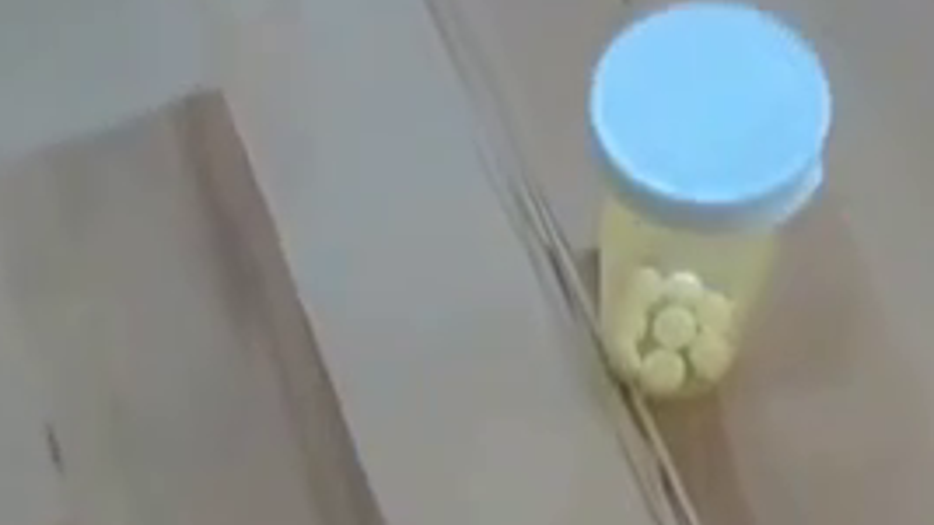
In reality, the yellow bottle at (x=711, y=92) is 2cm wide.
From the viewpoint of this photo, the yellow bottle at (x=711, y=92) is 12cm away.
